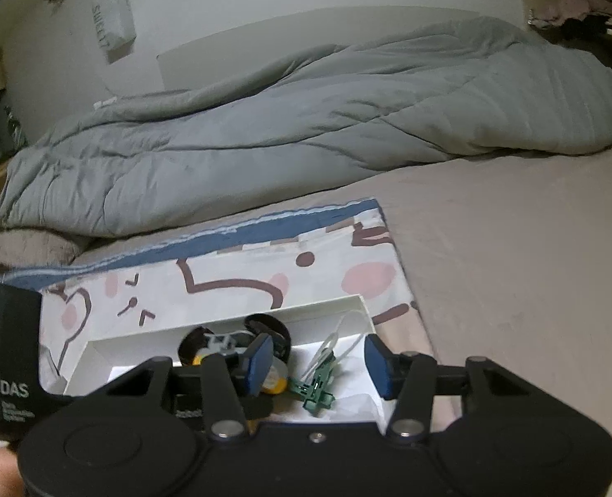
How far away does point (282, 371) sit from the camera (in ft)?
0.686

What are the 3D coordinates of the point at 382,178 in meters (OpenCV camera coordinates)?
(0.139, -0.129, 0.545)

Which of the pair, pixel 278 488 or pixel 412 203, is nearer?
pixel 278 488

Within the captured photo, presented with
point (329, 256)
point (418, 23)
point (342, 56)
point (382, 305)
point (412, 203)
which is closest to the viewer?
point (382, 305)

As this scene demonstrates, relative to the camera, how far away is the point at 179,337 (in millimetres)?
280

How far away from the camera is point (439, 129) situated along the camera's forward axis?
1.698 feet

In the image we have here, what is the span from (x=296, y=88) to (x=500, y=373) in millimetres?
718

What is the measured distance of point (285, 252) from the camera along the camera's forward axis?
40.0cm

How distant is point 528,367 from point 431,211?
282 millimetres

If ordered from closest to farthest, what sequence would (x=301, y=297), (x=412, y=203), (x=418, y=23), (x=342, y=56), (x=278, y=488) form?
1. (x=278, y=488)
2. (x=301, y=297)
3. (x=412, y=203)
4. (x=342, y=56)
5. (x=418, y=23)

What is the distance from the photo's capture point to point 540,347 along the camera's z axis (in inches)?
8.63

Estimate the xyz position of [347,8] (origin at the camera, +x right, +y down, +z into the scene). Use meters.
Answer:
(0.125, -0.793, 0.778)

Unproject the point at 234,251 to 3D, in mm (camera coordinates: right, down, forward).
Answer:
(-98, 4, 412)

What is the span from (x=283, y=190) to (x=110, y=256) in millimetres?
403

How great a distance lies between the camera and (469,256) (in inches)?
13.53

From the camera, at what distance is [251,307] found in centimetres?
34.4

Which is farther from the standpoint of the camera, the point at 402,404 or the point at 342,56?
the point at 342,56

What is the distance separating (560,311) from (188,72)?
117.2 centimetres

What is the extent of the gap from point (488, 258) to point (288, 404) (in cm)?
28.9

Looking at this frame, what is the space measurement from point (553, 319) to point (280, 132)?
526 millimetres

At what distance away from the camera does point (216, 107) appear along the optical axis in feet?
2.329

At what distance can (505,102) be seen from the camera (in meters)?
0.495

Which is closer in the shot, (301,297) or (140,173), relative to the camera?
(301,297)
